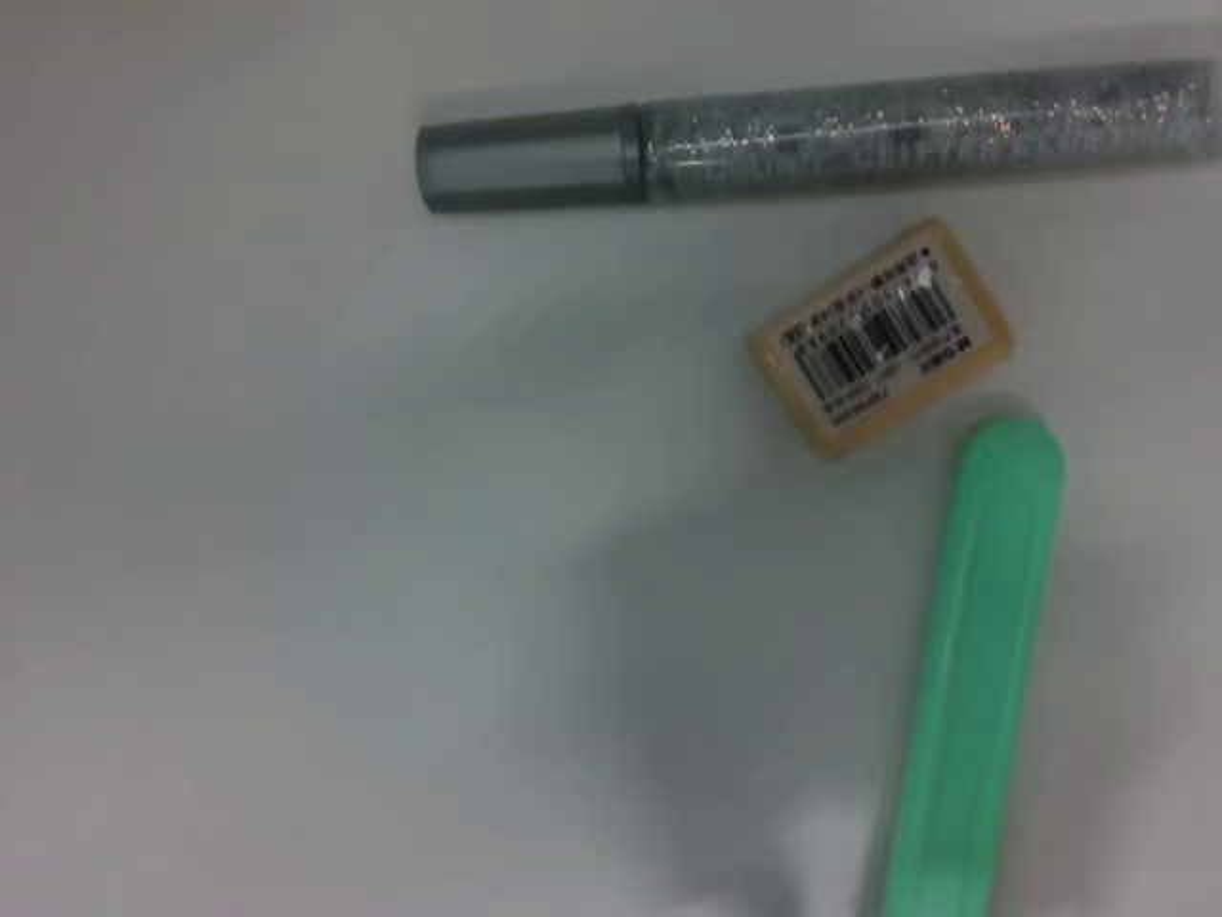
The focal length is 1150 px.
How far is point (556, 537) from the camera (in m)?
0.180
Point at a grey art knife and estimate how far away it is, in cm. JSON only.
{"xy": [823, 136], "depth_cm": 16.1}
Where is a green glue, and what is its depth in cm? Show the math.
Pixel: (976, 648)
Opposite edges: (923, 661), (1029, 678)
Apparent span = sqrt((1029 - 923)^2 + (678 - 661)^2) = 107 px
Physical span ≈ 1.5 cm
Distance from the camera = focal length * physical span / apparent span = 1150 * 1.5 / 107 = 16.1 cm
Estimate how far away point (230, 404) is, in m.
0.180
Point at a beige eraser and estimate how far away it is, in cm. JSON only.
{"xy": [881, 339], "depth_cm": 16.4}
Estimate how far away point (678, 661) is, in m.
0.181
